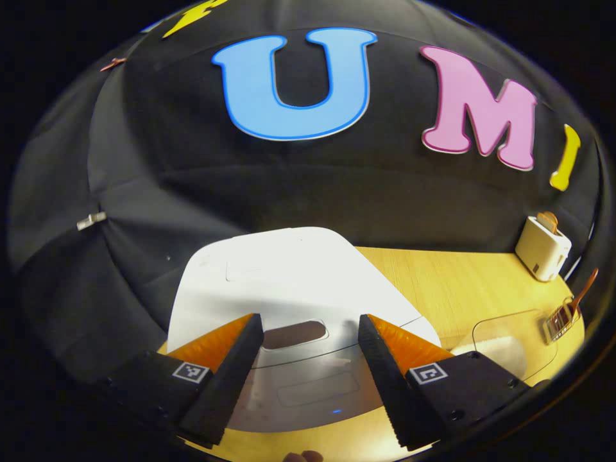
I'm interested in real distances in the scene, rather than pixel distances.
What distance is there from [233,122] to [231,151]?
0.08m

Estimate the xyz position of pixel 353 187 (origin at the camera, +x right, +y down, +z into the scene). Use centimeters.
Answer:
(10.3, -11.3, 44.5)

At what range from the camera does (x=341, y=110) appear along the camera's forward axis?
324mm

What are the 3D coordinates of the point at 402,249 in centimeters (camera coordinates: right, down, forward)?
(27.8, 6.0, 55.6)

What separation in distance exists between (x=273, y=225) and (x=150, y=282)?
49.6cm

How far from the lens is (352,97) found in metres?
0.30

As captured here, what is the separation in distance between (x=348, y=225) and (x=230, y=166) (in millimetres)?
341

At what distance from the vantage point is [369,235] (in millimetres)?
537

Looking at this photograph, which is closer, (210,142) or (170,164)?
(210,142)

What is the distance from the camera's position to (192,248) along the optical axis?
622mm

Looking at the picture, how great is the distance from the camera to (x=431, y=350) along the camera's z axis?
0.08 metres

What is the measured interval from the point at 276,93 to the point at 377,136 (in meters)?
0.22

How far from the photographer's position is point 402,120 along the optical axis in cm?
31.7

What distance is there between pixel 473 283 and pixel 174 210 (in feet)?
3.01

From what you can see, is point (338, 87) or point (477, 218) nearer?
point (338, 87)

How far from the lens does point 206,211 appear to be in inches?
22.08

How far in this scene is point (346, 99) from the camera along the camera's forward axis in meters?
0.31

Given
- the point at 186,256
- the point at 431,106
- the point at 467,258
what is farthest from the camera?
the point at 186,256

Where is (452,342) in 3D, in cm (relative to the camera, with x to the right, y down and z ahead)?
(29.4, 25.8, 28.0)

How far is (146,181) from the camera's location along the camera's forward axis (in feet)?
1.54

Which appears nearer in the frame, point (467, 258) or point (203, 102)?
point (203, 102)

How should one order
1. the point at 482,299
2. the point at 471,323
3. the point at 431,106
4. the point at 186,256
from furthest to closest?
the point at 186,256 > the point at 482,299 > the point at 471,323 > the point at 431,106

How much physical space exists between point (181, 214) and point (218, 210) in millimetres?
139
